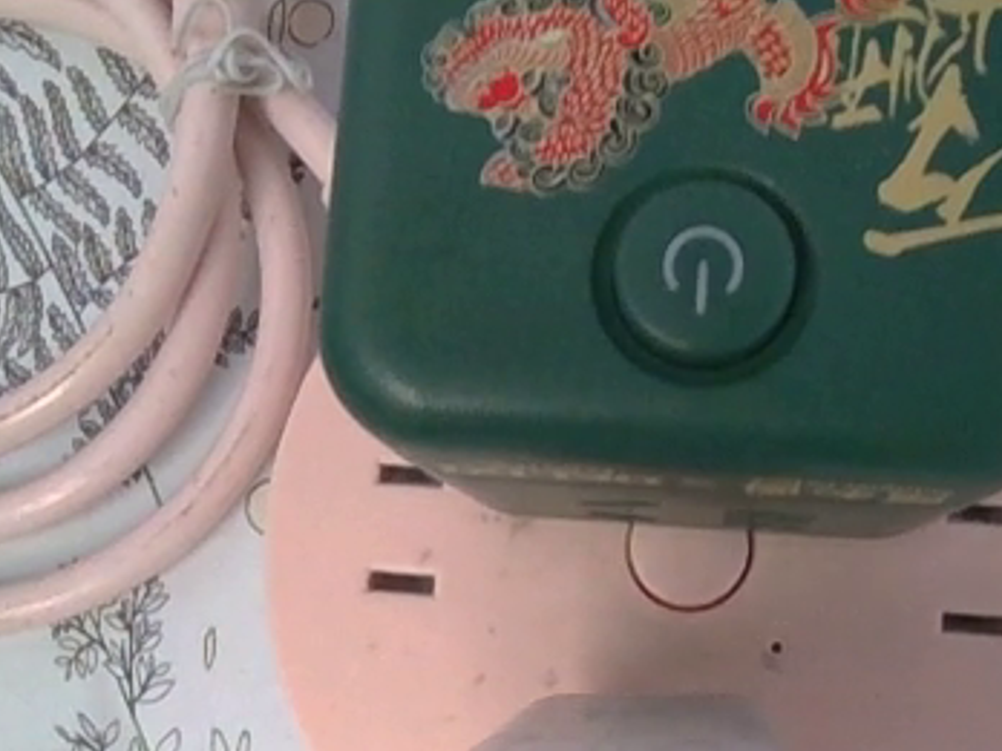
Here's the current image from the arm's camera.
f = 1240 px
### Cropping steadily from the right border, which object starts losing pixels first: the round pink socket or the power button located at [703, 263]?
The round pink socket.

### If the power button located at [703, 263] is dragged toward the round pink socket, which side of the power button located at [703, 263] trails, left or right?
Left.

